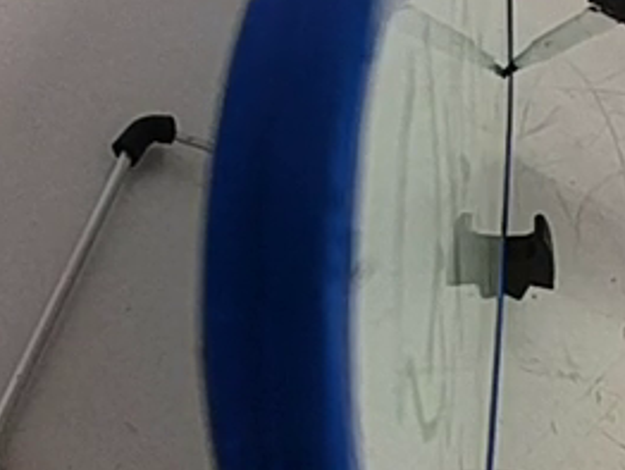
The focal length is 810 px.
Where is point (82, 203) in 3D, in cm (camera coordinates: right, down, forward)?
(-8.0, -1.0, 27.5)

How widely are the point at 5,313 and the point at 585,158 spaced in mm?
294

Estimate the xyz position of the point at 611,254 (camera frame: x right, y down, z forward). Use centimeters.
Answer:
(14.0, 0.9, 36.4)

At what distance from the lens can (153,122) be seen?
0.992 ft

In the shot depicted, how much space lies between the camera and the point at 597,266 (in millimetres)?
354

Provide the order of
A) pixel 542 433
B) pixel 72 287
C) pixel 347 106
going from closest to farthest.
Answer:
pixel 347 106, pixel 72 287, pixel 542 433

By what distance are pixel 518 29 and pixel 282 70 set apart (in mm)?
444

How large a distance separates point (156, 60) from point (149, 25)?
2.3 centimetres

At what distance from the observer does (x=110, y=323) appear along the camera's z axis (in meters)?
0.25

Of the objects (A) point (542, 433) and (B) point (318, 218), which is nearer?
(B) point (318, 218)

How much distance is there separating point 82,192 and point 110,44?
0.08 m

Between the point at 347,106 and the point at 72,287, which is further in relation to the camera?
the point at 72,287

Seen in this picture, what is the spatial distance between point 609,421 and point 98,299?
0.650 ft

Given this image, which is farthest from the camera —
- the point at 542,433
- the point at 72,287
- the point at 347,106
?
the point at 542,433

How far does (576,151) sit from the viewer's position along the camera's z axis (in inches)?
15.85

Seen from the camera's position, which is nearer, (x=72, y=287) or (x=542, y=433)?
(x=72, y=287)

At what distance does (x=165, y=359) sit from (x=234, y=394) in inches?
8.25

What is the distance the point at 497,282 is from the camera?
12.37 inches

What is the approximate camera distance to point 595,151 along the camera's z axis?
410 millimetres

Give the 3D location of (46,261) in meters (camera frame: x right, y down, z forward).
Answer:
(-0.087, 0.009, 0.258)

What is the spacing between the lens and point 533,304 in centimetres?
32.5

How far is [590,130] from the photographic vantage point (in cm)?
42.0

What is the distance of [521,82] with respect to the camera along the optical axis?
1.383 feet
